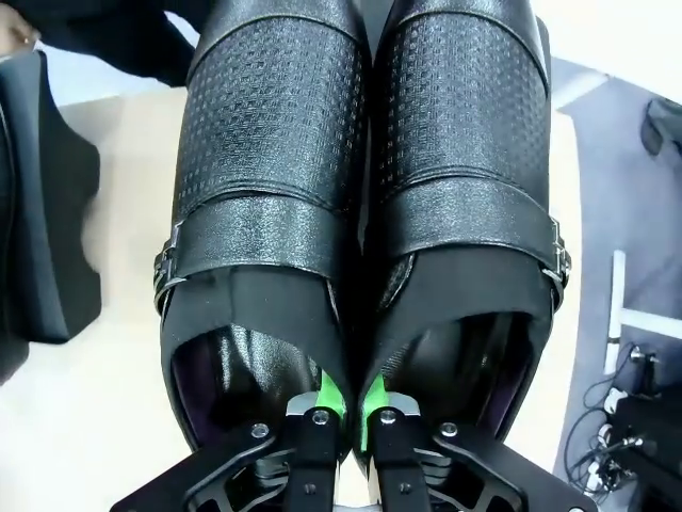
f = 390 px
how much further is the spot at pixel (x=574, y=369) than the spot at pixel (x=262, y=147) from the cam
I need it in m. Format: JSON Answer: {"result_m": 1.116}
